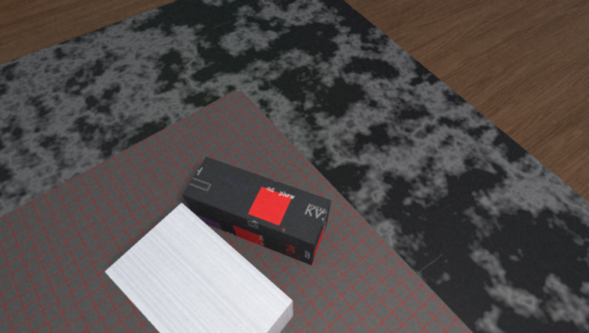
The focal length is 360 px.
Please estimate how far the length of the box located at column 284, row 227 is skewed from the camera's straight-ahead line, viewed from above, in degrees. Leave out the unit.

68

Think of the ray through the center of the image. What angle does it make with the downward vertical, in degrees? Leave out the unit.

32

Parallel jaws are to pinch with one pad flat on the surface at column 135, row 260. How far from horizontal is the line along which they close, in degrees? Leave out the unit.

90

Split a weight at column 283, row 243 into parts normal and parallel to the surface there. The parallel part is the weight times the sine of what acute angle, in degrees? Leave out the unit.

90

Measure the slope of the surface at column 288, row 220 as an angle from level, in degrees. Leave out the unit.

0

